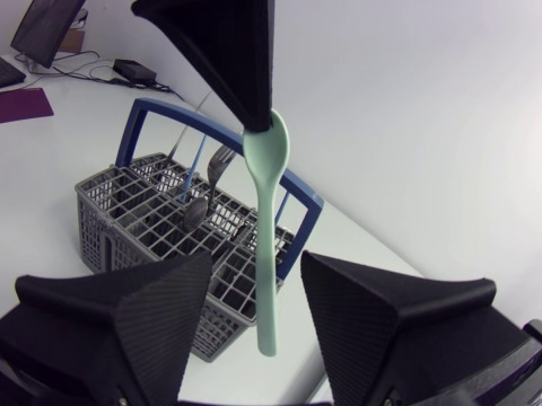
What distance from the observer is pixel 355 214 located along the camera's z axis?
745 mm

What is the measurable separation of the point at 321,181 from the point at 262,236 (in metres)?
0.671

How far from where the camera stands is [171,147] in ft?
1.974

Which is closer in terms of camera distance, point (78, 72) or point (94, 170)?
point (94, 170)

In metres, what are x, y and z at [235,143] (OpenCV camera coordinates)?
(-0.029, -0.049, 0.206)

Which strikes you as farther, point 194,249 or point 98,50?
point 98,50

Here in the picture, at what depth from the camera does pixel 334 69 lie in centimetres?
65.1

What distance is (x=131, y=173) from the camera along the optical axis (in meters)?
0.258

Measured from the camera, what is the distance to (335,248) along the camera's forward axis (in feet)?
1.864

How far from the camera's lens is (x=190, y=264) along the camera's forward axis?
0.094 metres

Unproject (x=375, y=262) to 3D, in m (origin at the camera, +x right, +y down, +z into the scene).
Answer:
(0.262, 0.150, 0.596)

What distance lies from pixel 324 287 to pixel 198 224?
159 millimetres

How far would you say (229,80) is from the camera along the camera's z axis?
101 mm

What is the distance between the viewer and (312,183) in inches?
31.03

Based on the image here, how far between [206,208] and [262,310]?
4.85 inches

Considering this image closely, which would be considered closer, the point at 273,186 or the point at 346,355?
the point at 346,355

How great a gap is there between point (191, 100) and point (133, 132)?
31.49 inches

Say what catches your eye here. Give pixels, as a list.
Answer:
- pale green spoon (270, 226)
